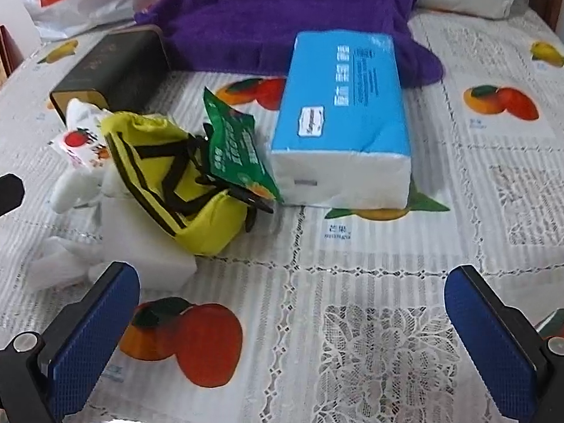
Operator: Scanning the image from left to right, is the blue tissue pack passed before the yellow pouch?
[A] yes
[B] no
Robot: B
Operator: If this camera image were flipped horizontally once, which side of the blue tissue pack would the yellow pouch be on: left or right?
[A] right
[B] left
Robot: A
